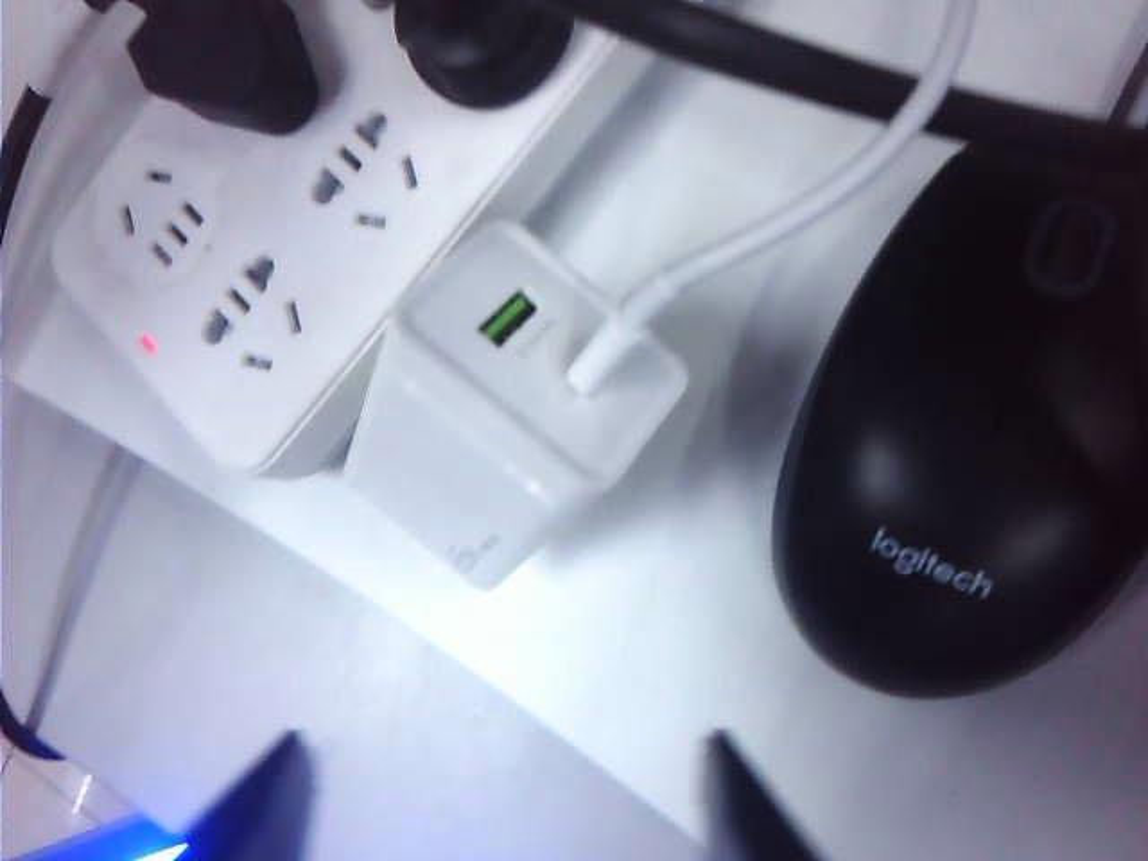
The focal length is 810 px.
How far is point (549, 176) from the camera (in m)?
0.186
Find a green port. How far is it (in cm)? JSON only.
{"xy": [515, 309], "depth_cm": 13.6}
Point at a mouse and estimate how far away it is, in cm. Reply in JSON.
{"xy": [962, 512], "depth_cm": 13.8}
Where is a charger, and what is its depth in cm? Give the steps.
Pixel: (479, 449)
Endpoints: (392, 319), (601, 494)
Size in pixels = √((601 - 392)² + (494 - 319)²) = 273 px
Physical size ≈ 4.3 cm
Distance from the camera = focal length · physical size / size in pixels = 810 · 4.3 / 273 = 12.8 cm
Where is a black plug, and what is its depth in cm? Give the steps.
Pixel: (225, 58)
Endpoints: (137, 67), (311, 67)
Size in pixels = 311 - 137 = 174 px
Physical size ≈ 3.8 cm
Distance from the camera = focal length · physical size / size in pixels = 810 · 3.8 / 174 = 17.7 cm
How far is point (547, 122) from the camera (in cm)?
17.6
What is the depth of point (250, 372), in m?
0.193
